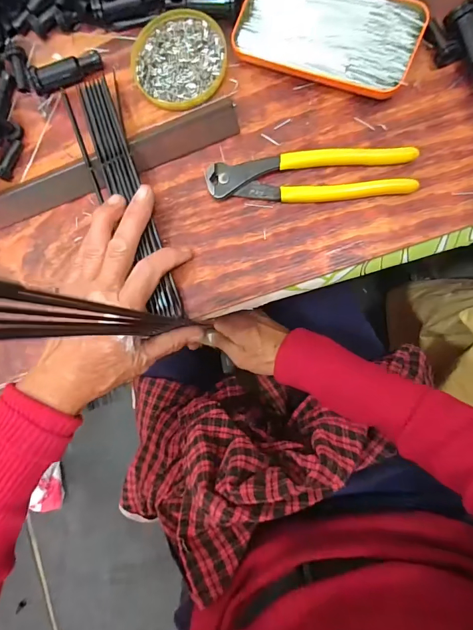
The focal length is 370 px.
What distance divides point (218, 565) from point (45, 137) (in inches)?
17.60

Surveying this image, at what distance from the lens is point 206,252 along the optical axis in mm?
322

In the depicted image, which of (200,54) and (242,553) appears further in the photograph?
(242,553)

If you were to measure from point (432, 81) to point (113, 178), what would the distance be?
0.905ft

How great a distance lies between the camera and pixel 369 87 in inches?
11.91

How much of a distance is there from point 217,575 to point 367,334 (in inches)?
12.47

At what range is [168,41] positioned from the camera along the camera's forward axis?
32.6 cm

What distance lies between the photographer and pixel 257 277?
1.047ft

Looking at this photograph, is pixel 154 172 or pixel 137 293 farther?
pixel 154 172

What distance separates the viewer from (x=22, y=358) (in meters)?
0.336

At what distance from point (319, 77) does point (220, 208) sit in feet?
0.450

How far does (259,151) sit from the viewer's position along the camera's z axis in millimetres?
319

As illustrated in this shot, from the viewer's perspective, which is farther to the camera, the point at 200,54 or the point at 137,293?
the point at 200,54

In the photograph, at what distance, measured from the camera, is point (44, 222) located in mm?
339

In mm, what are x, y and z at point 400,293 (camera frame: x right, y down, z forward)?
(417, -56, 976)

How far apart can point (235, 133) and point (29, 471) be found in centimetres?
31.8

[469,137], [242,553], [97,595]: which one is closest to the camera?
[469,137]

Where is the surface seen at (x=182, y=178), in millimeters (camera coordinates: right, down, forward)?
(-49, -122, 328)

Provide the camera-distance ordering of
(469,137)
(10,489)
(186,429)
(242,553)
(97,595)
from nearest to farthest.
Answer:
1. (10,489)
2. (469,137)
3. (242,553)
4. (186,429)
5. (97,595)

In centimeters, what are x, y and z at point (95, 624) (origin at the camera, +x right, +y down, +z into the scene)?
(-40.9, 89.1, 108.5)

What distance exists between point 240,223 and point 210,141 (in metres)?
0.079

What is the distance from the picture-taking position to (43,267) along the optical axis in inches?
13.35

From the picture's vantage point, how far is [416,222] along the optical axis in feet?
1.007
